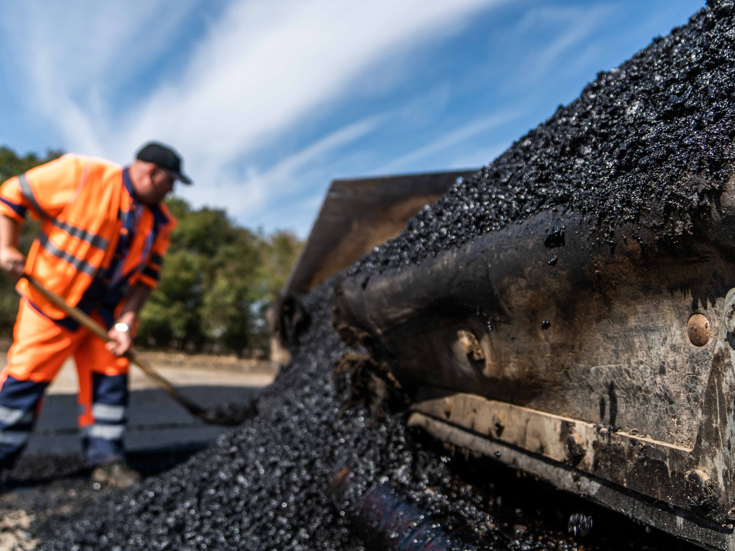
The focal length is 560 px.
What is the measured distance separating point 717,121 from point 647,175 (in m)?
0.12

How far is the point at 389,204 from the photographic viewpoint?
2922 millimetres

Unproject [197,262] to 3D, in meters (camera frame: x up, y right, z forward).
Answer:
(0.39, -4.89, 16.09)

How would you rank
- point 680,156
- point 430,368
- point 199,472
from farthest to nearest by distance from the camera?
point 199,472, point 430,368, point 680,156

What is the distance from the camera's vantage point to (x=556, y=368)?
3.62ft

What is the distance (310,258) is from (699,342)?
2634 mm

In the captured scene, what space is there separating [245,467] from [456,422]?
951mm

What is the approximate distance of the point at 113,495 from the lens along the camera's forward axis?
232 cm

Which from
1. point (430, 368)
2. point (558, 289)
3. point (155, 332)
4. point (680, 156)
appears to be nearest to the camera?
point (680, 156)

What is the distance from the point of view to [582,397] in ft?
3.49

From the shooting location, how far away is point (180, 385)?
6984 millimetres

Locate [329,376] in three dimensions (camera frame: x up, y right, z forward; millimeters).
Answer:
(-417, -159, 2338)

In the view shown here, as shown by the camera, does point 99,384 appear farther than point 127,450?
No

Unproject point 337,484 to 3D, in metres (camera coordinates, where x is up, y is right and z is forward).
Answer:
(-0.66, -0.10, 1.78)

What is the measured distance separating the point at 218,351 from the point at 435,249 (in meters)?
15.4

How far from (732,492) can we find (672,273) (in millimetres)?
303

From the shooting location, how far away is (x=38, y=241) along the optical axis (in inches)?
120

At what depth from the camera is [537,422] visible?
1.17 m

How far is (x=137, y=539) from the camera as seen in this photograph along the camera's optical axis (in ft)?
6.14

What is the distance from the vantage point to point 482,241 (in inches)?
46.7

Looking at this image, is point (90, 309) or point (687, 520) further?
point (90, 309)

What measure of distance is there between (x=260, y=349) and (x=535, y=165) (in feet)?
49.7

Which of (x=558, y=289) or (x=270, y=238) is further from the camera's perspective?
(x=270, y=238)
